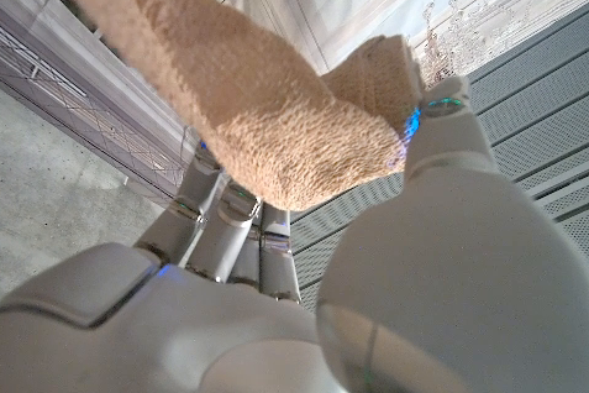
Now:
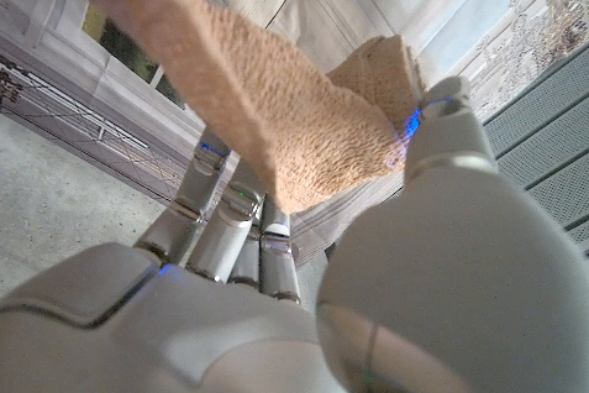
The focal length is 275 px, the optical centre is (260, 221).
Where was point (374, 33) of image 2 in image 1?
[303, 42]
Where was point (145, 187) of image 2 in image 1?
[79, 135]
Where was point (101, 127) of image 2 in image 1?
[35, 66]
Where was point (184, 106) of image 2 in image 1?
[128, 64]
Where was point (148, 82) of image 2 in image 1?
[92, 31]
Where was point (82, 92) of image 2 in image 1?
[15, 24]
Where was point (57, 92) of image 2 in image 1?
out of view
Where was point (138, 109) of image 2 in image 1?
[79, 56]
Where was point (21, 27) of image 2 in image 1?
out of view
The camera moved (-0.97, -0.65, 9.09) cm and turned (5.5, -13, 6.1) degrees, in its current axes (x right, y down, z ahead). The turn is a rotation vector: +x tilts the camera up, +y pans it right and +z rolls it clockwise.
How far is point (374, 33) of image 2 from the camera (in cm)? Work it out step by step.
Same point in image 1: (303, 42)
Lens distortion: small, but non-square pixels can throw off triangulation
Estimated depth ≈ 41.7 cm
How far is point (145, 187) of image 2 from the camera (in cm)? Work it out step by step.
Same point in image 1: (79, 135)
Lens distortion: small, but non-square pixels can throw off triangulation
Estimated depth ≈ 61.3 cm
